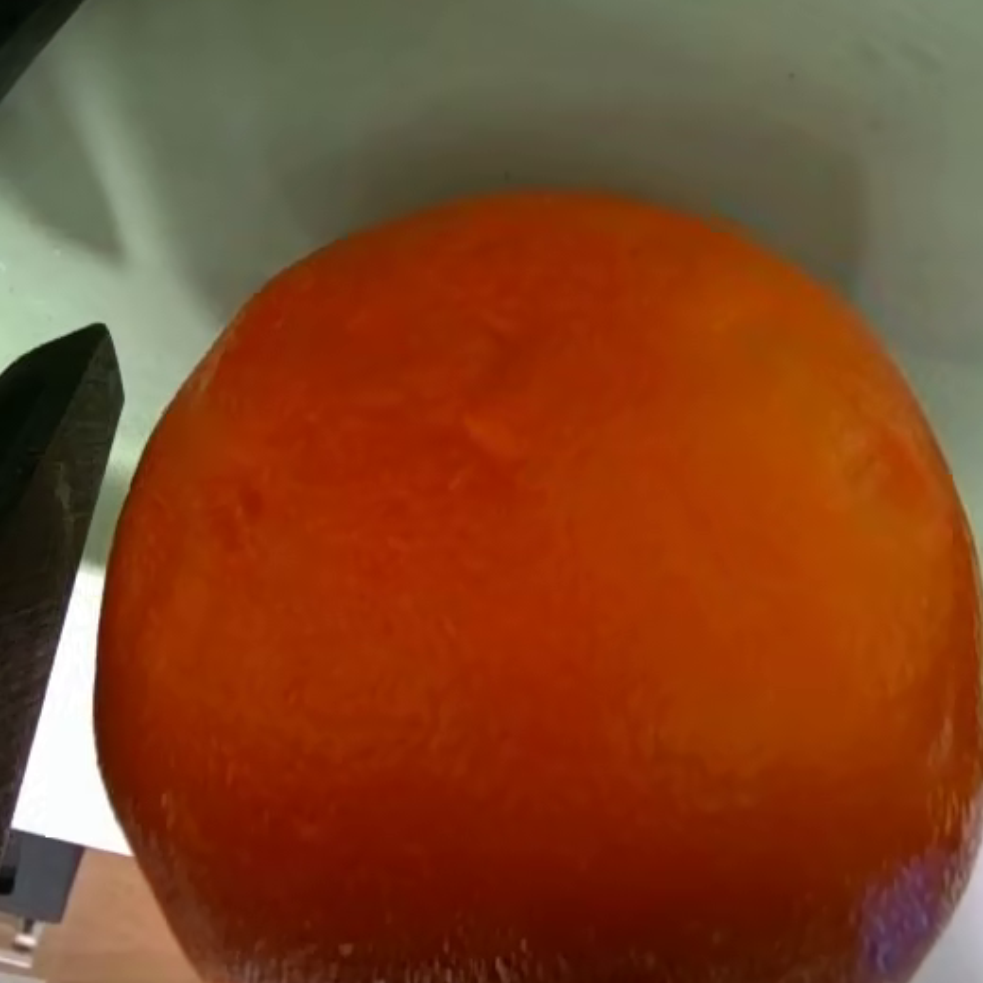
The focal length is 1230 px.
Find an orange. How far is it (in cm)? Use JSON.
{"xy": [549, 696], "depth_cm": 7.5}
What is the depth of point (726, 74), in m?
0.106
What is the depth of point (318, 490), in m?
0.079
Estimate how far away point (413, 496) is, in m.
0.078
